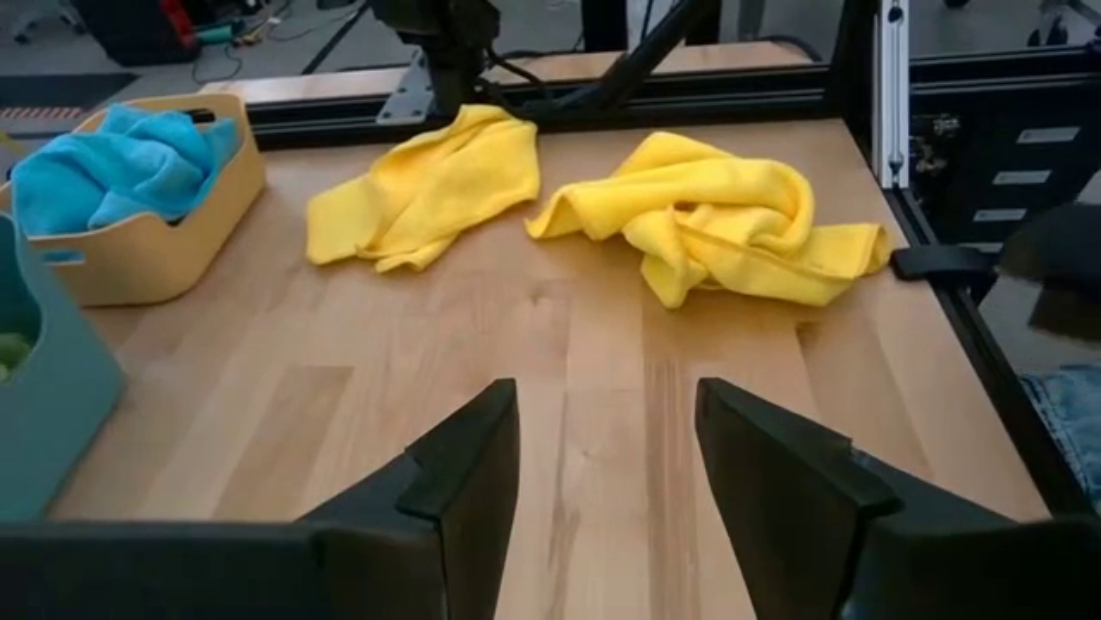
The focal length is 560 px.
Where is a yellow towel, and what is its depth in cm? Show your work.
Pixel: (713, 209)
Opposite edges: (559, 191), (866, 273)
Apparent size = √((866 − 559)² + (273 − 191)²) = 318 px
Actual size ≈ 20.4 cm
Distance = focal length × actual size ÷ apparent size = 560 × 20.4 ÷ 318 = 35.9 cm
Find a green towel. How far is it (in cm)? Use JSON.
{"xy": [12, 343], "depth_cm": 31.7}
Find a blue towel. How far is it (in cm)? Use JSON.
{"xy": [131, 169], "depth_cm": 42.1}
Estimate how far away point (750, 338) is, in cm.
34.5
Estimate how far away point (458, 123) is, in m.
0.472
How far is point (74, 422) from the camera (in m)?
0.330
